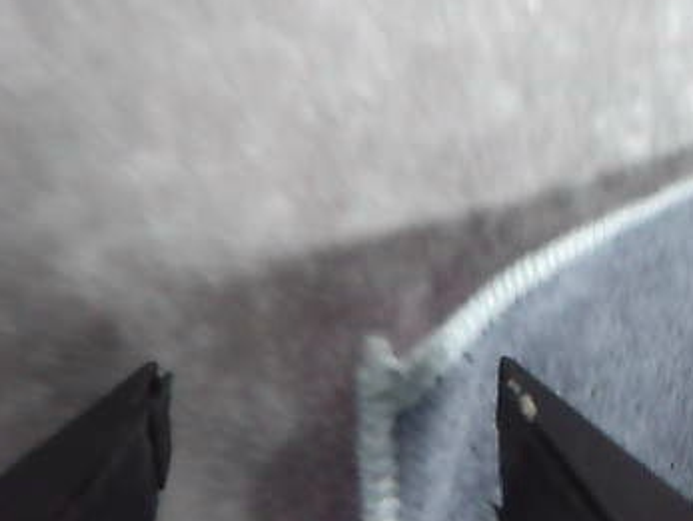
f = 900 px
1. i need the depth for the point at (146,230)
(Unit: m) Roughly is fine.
Approximately 0.14m.
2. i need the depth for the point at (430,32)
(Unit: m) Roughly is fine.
Approximately 0.18m.
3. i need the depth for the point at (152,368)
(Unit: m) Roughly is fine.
Approximately 0.12m.
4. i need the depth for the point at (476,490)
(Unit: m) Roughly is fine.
Approximately 0.17m.
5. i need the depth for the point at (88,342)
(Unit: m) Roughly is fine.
Approximately 0.13m.
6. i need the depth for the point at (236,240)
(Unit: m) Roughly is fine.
Approximately 0.15m.
